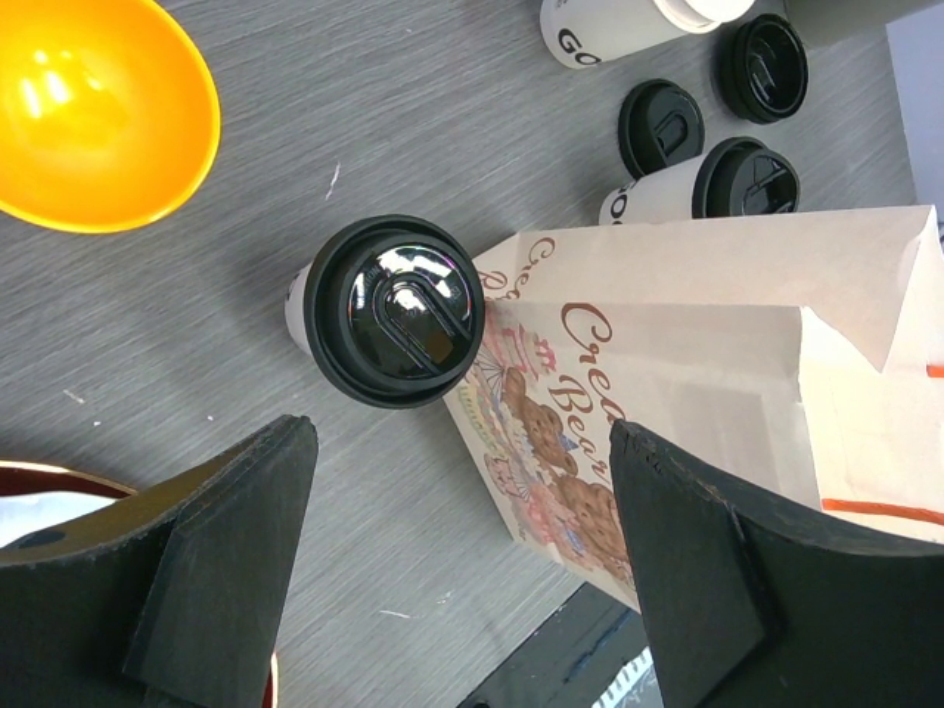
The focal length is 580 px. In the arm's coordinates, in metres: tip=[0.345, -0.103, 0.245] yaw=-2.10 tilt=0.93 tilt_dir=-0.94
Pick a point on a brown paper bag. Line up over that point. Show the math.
Brown paper bag: at (769, 342)
Spot straight below the gripper: (334, 386)
Error right in the image ≈ 0.086 m
Error up in the image ≈ 0.021 m
Image right, in the arm's axes = (cos(yaw), sin(yaw)) = (cos(-2.10), sin(-2.10)) = (-0.505, -0.863)
Image up, in the arm's axes = (-sin(yaw), cos(yaw)) = (0.863, -0.505)
Move = error right · image right + error up · image up = 0.086 · (-0.505, -0.863) + 0.021 · (0.863, -0.505) = (-0.025, -0.085) m
Goal = tip + move = (0.345, -0.103) + (-0.025, -0.085) = (0.320, -0.188) m
Length of the move = √((-0.025)² + (-0.085)²) = 0.089 m
Lined up before the move (within 0.02 m)? 0.089 ≥ 0.02, so no
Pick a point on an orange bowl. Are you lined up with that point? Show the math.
Orange bowl: at (109, 102)
Spot straight below the gripper: (334, 386)
Error right in the image ≈ -0.086 m
Error up in the image ≈ 0.134 m
Image right, in the arm's axes = (cos(yaw), sin(yaw)) = (cos(-2.10), sin(-2.10)) = (-0.505, -0.863)
Image up, in the arm's axes = (-sin(yaw), cos(yaw)) = (0.863, -0.505)
Move = error right · image right + error up · image up = -0.086 · (-0.505, -0.863) + 0.134 · (0.863, -0.505) = (0.159, 0.007) m
Goal = tip + move = (0.345, -0.103) + (0.159, 0.007) = (0.504, -0.096) m
Length of the move = √(0.159² + 0.007²) = 0.159 m
Lined up (within 0.02 m)? 0.159 ≥ 0.02, so no
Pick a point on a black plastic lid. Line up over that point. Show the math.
Black plastic lid: at (745, 180)
Spot straight below the gripper: (334, 386)
Error right in the image ≈ 0.258 m
Error up in the image ≈ 0.119 m
Image right, in the arm's axes = (cos(yaw), sin(yaw)) = (cos(-2.10), sin(-2.10)) = (-0.505, -0.863)
Image up, in the arm's axes = (-sin(yaw), cos(yaw)) = (0.863, -0.505)
Move = error right · image right + error up · image up = 0.258 · (-0.505, -0.863) + 0.119 · (0.863, -0.505) = (-0.028, -0.283) m
Goal = tip + move = (0.345, -0.103) + (-0.028, -0.283) = (0.317, -0.386) m
Length of the move = √((-0.028)² + (-0.283)²) = 0.284 m
Lined up before the move (within 0.02 m)? 0.284 ≥ 0.02, so no
